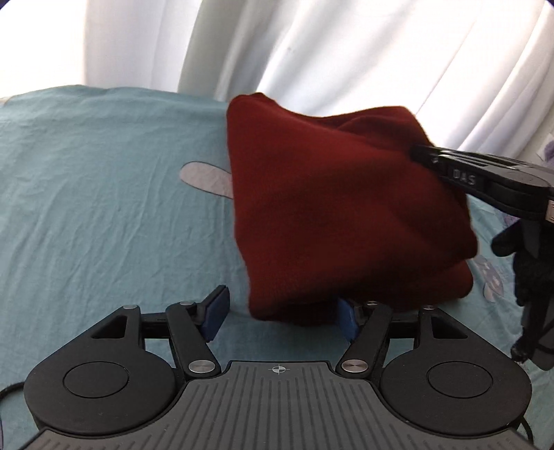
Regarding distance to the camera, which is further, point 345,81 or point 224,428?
point 345,81

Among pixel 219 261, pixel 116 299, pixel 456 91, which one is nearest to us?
pixel 116 299

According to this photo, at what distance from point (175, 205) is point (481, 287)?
1.315ft

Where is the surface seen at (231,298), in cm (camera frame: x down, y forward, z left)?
(4.7, 17.7, 3.3)

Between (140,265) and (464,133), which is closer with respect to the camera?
(140,265)

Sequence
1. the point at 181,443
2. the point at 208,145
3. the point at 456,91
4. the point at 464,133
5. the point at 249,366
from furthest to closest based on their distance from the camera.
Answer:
the point at 464,133 > the point at 456,91 > the point at 208,145 > the point at 249,366 > the point at 181,443

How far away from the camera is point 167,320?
0.087 m

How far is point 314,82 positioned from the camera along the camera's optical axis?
443mm

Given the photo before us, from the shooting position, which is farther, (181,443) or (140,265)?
(140,265)

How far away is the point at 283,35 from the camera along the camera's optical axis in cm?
35.3

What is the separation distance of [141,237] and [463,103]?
0.694 metres

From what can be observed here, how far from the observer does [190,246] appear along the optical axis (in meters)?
0.193

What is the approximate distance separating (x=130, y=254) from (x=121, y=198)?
0.060m

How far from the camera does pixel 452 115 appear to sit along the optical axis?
491 mm

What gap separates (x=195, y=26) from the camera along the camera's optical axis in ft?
0.941

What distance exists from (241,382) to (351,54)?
0.525 metres

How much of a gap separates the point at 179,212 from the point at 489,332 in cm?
38.7

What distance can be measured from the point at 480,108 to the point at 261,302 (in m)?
0.703

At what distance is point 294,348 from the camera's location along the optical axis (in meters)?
0.168

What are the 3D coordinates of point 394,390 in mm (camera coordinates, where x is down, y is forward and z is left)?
(38, 50, -28)

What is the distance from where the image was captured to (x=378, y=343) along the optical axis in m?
0.071

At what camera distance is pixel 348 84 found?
452 mm

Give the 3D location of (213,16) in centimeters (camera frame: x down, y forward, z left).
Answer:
(-31.5, 27.9, 9.5)
